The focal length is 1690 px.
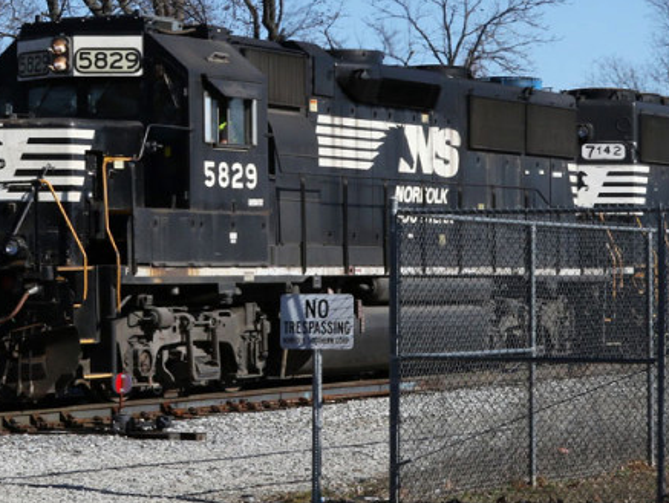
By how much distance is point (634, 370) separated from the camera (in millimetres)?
15036

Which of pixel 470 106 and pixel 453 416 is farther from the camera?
pixel 470 106

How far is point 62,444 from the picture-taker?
53.2 feet

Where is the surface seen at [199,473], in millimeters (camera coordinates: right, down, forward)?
(-1132, 1870, 14466)

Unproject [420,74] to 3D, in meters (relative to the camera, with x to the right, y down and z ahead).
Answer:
(1.18, -2.44, 23.20)

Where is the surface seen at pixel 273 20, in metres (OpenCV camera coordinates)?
(-1.71, -6.45, 47.20)

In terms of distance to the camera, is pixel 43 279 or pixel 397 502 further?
pixel 43 279

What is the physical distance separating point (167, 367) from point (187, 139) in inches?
106

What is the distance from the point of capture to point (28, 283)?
710 inches

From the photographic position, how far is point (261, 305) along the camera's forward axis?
2107 centimetres

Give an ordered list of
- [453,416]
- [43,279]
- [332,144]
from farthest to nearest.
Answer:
[332,144] > [43,279] > [453,416]

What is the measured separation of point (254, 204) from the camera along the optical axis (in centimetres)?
2012

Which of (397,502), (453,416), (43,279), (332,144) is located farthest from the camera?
(332,144)

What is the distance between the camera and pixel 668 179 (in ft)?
91.2

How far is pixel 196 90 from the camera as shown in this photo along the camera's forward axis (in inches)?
749

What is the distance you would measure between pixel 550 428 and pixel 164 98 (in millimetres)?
6794

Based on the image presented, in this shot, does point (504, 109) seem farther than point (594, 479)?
Yes

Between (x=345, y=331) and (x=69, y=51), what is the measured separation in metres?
7.71

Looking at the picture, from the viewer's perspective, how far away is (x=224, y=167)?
64.0ft

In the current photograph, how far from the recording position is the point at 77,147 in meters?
18.5

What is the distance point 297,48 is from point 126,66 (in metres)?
2.91

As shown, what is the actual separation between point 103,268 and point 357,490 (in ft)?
18.4

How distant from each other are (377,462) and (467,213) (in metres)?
2.88
